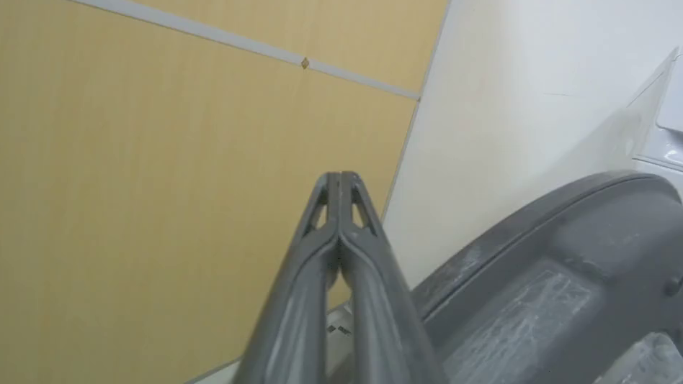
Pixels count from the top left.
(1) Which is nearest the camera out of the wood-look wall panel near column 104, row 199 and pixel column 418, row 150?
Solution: The wood-look wall panel near column 104, row 199.
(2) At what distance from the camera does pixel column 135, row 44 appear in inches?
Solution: 17.1 inches.
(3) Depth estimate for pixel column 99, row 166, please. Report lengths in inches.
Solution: 18.2 inches.
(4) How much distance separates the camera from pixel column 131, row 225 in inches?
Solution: 20.9 inches.
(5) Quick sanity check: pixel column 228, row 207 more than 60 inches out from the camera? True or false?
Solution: False.
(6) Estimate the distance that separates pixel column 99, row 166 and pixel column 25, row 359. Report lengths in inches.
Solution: 11.4 inches.
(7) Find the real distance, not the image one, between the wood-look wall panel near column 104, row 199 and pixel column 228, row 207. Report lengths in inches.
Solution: 8.4 inches.
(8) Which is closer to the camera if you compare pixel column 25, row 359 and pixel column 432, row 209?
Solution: Pixel column 25, row 359.
